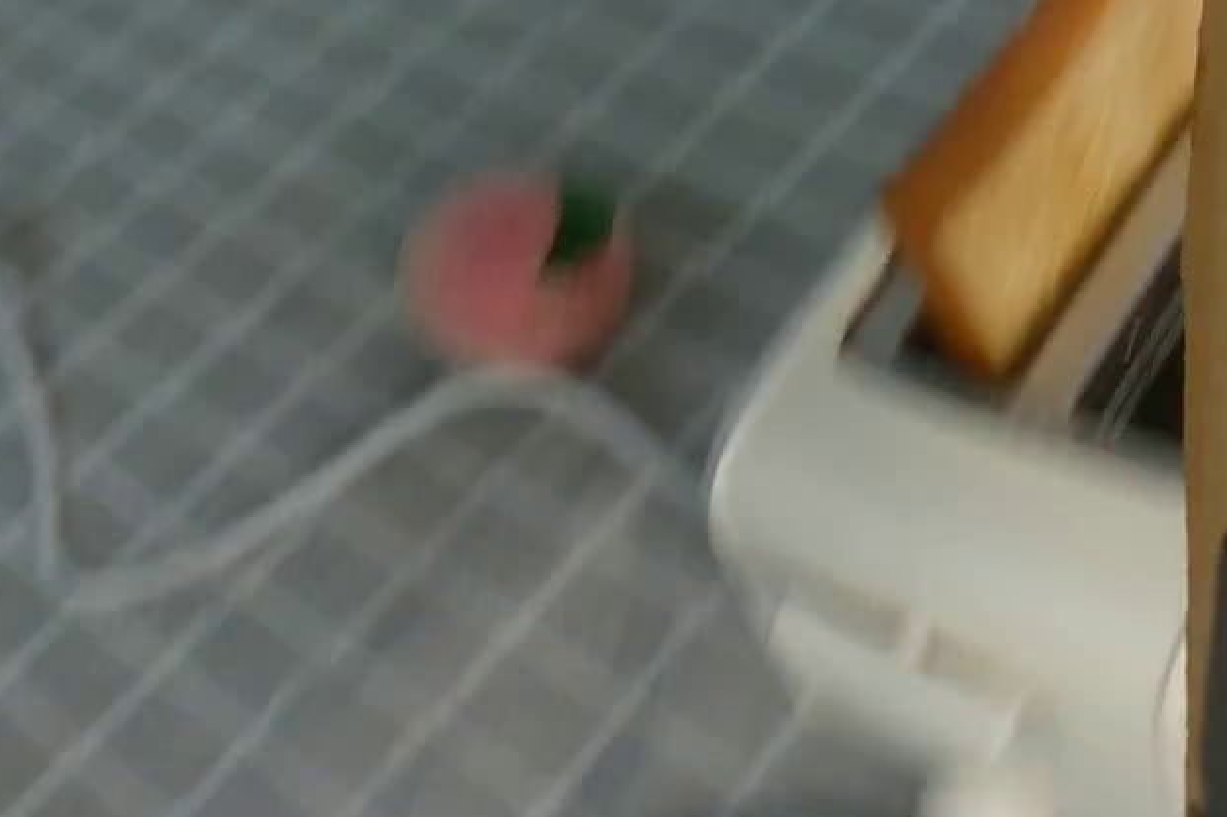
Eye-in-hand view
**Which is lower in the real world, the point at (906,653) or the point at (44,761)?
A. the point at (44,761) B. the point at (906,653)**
A.

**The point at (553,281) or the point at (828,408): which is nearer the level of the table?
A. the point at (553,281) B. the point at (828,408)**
A.

